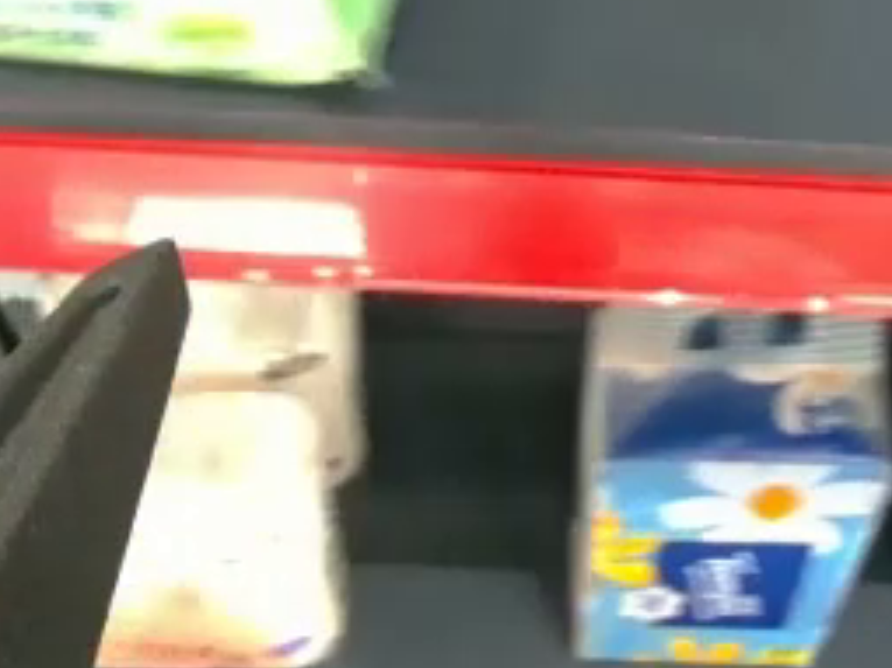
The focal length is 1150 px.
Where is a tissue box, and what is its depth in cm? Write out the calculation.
Pixel: (739, 473)
Edges: (582, 482), (886, 495)
Size in pixels = √((886 - 582)² + (495 - 482)²) = 304 px
Actual size ≈ 14.0 cm
Depth = focal length · actual size / size in pixels = 1150 · 14.0 / 304 = 53.0 cm
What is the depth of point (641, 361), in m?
0.530
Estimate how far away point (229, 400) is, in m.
0.578
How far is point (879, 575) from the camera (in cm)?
69.5
